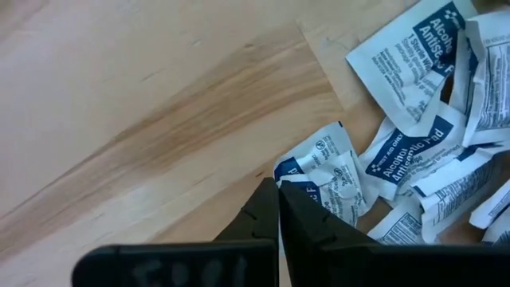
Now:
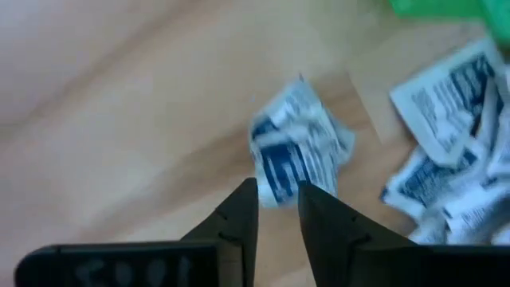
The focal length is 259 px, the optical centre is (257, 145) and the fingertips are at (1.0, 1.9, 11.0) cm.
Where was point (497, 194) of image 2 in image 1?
[475, 166]
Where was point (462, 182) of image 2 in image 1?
[436, 155]
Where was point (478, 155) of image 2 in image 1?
[452, 122]
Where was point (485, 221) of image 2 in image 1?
[463, 197]
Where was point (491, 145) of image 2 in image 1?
[465, 110]
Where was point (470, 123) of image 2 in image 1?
[441, 86]
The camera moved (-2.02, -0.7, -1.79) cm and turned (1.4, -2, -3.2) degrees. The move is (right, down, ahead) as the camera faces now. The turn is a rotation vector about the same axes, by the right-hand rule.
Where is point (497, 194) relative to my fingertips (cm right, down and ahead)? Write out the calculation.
Match in image 1: (475, 166)
Lens distortion: small
Without the rotation = (475, 166) rotated by (-1.4, 2, 3.2) degrees = (490, 186)
Shift in y = 186 - 194 = -8 px, too small to triangulate
Depth by eye ≈ 12.4 cm
Right of the camera ≈ 11.7 cm
Down from the camera ≈ 2.4 cm
From the fingertips = (right, down, depth) - fingertips = (11.7, 2.4, 12.4) - (1.0, 1.9, 11.0) = (10.7, 0.5, 1.4) cm
Between the fingers? no
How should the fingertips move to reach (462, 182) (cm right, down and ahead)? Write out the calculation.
Match in image 1: (436, 155)
Lens distortion: small, but the parallax is too slight for a reliable depth
Depth by eye ≈ 12.5 cm
Right of the camera ≈ 10.1 cm
Down from the camera ≈ 1.8 cm
From the fingertips = (right, down, depth) - fingertips = (10.1, 1.8, 12.5) - (1.0, 1.9, 11.0) = (9.1, -0.1, 1.5) cm
Between the fingers? no
